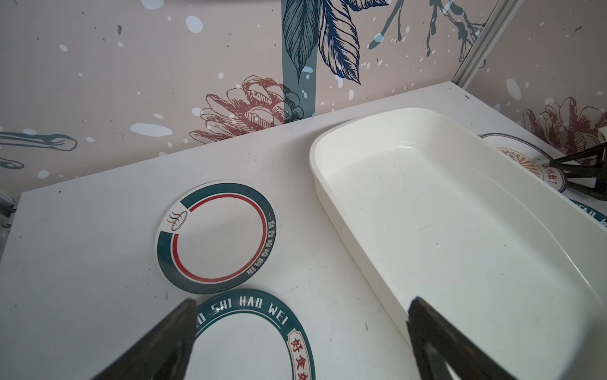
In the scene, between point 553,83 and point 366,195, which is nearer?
point 366,195

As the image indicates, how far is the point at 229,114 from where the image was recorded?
1.527ft

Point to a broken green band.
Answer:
[217,237]

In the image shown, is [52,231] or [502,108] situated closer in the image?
[52,231]

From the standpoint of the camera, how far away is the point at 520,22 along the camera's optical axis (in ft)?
1.905

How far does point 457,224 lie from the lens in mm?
384

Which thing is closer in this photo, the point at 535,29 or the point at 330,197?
the point at 330,197

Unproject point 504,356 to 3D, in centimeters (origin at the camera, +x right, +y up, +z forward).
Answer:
(26.1, -20.5, 27.4)

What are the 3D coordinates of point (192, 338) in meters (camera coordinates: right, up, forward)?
(-0.047, -0.061, 0.090)

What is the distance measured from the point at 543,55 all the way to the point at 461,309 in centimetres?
68.2

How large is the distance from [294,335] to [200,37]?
443mm

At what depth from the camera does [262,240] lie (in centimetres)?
33.8

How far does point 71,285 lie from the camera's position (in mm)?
290

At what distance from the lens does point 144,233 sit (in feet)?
1.114

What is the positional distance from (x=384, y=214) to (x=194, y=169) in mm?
369

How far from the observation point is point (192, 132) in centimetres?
45.5

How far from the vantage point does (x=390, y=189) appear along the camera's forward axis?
418 mm

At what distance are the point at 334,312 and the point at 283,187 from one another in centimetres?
21.3
